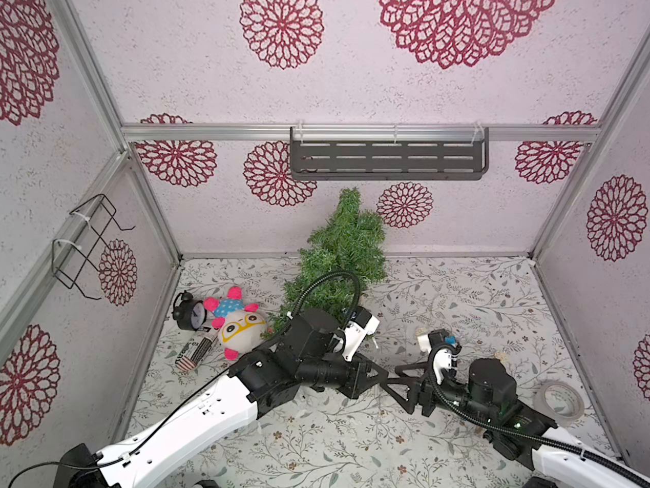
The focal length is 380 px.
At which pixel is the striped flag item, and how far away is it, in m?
(190, 355), 0.966 m
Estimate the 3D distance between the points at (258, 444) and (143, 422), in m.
0.282
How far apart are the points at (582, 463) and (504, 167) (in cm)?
79.4
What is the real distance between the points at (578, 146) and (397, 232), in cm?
53.1
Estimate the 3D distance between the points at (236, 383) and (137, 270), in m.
0.720
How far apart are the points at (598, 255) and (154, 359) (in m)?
1.200
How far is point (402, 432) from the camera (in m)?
0.877
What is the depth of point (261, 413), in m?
0.529
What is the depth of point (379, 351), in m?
1.016
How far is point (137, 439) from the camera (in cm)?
44.0
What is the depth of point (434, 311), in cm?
110.5
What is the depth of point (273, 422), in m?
0.893
